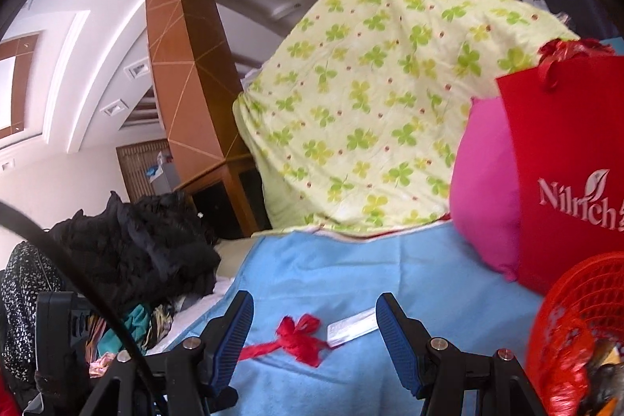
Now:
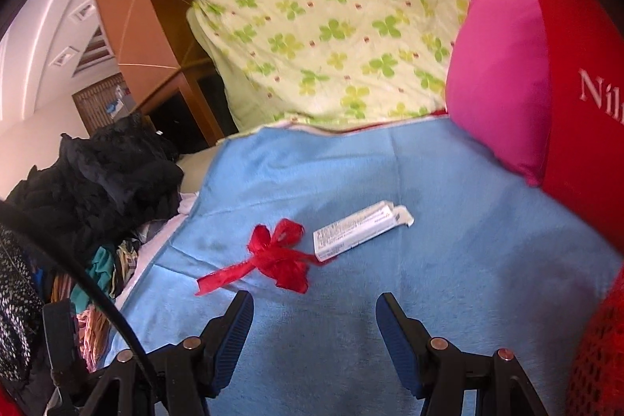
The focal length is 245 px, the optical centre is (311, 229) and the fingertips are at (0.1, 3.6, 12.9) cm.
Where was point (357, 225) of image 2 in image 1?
[361, 321]
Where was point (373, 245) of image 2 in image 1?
[372, 336]
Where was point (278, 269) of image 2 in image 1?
[298, 349]
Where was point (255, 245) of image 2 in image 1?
[282, 331]
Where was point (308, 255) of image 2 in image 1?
[322, 342]
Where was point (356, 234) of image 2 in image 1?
[360, 328]
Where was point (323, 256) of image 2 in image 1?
[333, 343]
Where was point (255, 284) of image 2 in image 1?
[279, 359]
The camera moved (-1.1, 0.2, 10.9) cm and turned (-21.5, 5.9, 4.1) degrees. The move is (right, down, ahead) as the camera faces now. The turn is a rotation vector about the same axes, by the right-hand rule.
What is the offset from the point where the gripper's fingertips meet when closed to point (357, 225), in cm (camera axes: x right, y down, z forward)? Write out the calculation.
Match in image 1: (361, 321)
Lens distortion: too large to triangulate
Estimated depth ≈ 28.5 cm
Right of the camera = (x - centre x) · depth / focal length = (357 - 311) · 28.5 / 245 = 5.4 cm
Down from the camera = (y - centre y) · depth / focal length = (225 - 229) · 28.5 / 245 = -0.5 cm
From the fingertips = (right, down, depth) - fingertips = (5.4, -0.5, 28.5) - (0.1, 3.6, 12.9) = (5.3, -4.1, 15.6) cm
Between the fingers? no
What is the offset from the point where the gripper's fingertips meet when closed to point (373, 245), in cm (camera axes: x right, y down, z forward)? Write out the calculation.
Match in image 1: (372, 336)
Lens distortion: too large to triangulate
Estimated depth ≈ 28.2 cm
Right of the camera ≈ 7.3 cm
Down from the camera ≈ 1.9 cm
From the fingertips = (right, down, depth) - fingertips = (7.3, 1.9, 28.2) - (0.1, 3.6, 12.9) = (7.2, -1.7, 15.3) cm
Between the fingers? no
